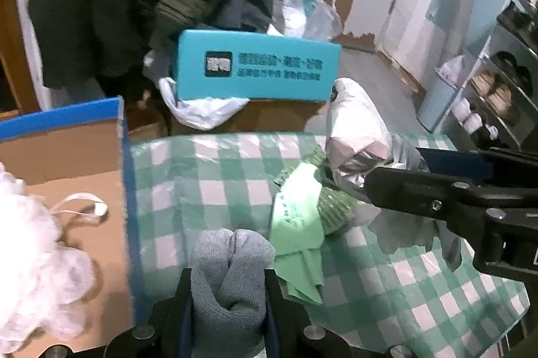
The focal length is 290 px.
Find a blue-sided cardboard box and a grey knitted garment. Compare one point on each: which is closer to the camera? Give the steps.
Blue-sided cardboard box: at (218, 63), depth ~ 49.4 cm
Grey knitted garment: at (228, 264), depth ~ 11.6 cm
Depths: 11.6 < 49.4
Answer: grey knitted garment
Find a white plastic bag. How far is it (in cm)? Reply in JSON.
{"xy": [202, 114], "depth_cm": 53.2}
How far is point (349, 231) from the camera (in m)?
0.35
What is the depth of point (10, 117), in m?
0.62
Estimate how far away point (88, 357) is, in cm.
7.0
